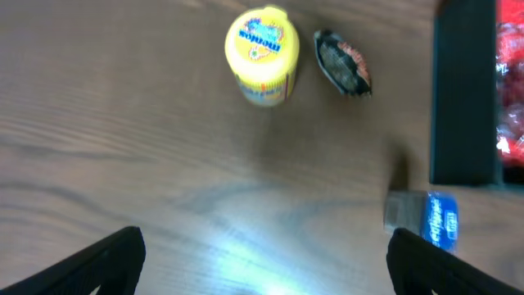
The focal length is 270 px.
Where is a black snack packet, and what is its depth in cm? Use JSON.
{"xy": [341, 60], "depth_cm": 26.8}
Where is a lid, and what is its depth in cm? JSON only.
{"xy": [263, 36], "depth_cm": 19.3}
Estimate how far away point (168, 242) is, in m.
0.271
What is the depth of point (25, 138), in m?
0.293
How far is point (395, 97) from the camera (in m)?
0.275
